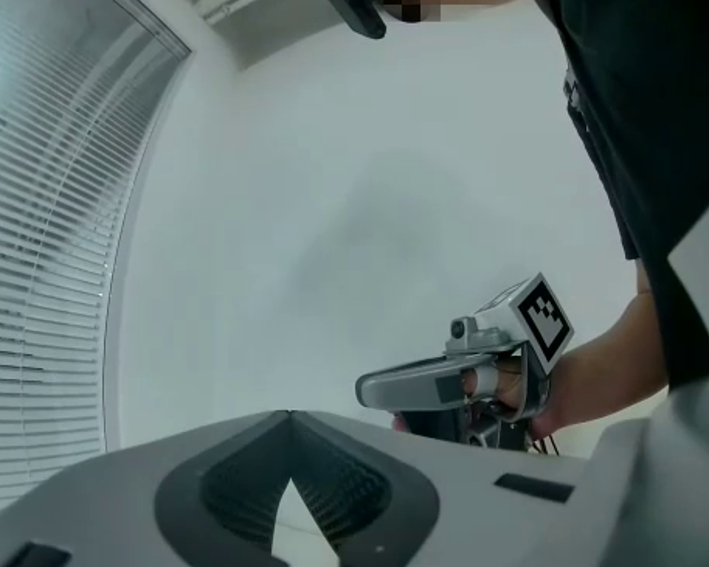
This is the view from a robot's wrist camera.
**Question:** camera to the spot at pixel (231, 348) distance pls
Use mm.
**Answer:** Approximately 574 millimeters

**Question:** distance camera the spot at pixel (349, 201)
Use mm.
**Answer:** Approximately 605 millimeters

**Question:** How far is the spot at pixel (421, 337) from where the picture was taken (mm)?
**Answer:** Approximately 492 millimeters

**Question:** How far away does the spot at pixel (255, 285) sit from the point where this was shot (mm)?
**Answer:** Approximately 605 millimeters

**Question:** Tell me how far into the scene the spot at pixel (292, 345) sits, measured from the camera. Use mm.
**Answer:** Approximately 545 millimeters

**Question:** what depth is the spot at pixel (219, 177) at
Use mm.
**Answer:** Approximately 729 millimeters

